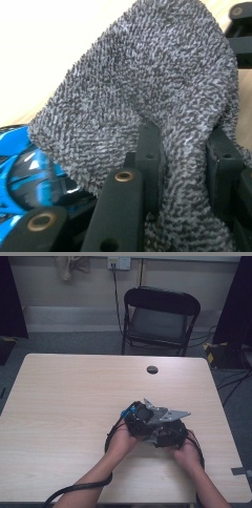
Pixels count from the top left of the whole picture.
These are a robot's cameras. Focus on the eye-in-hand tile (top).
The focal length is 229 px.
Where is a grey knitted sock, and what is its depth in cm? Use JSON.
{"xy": [154, 95], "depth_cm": 9.4}
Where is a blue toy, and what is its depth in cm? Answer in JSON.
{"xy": [1, 184], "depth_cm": 12.0}
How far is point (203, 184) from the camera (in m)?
0.078
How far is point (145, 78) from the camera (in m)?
0.095
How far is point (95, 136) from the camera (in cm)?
9.6
